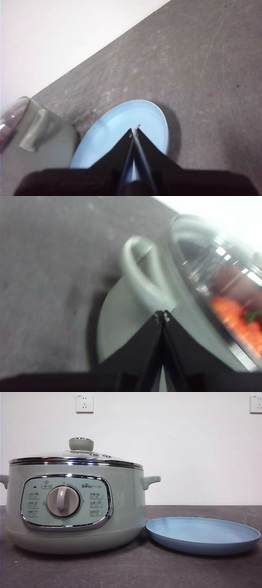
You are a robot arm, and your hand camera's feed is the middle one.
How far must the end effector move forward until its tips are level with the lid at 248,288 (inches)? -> About 7.5 inches
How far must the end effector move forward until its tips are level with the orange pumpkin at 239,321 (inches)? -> About 5.9 inches
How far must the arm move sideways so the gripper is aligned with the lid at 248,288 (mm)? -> 106 millimeters to the right
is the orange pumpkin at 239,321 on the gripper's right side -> Yes
